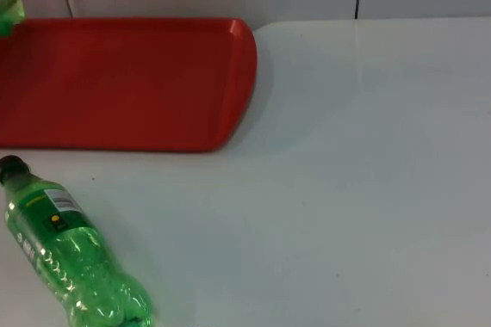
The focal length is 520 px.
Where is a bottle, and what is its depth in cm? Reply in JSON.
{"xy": [106, 303], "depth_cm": 40.3}
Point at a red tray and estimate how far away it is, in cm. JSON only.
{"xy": [79, 83], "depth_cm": 66.1}
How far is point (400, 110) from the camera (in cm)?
59.6
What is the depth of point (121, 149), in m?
0.58
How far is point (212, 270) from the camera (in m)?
0.47
